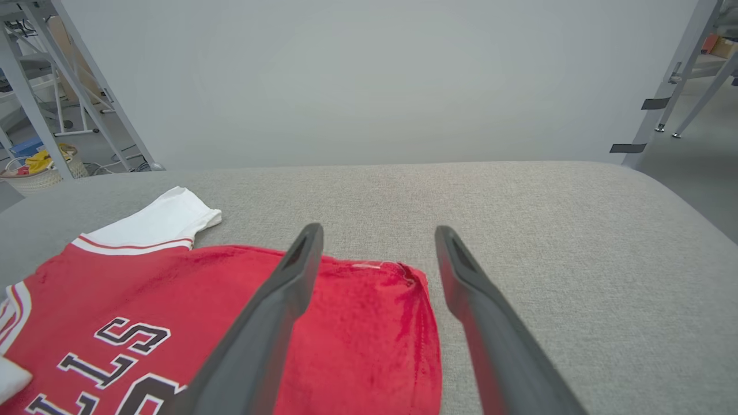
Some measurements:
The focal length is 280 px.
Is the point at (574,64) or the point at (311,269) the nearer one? point at (311,269)
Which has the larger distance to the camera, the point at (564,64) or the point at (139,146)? point at (139,146)
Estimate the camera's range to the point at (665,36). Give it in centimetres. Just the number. 43.9
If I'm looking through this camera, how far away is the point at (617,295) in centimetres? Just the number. 23.1
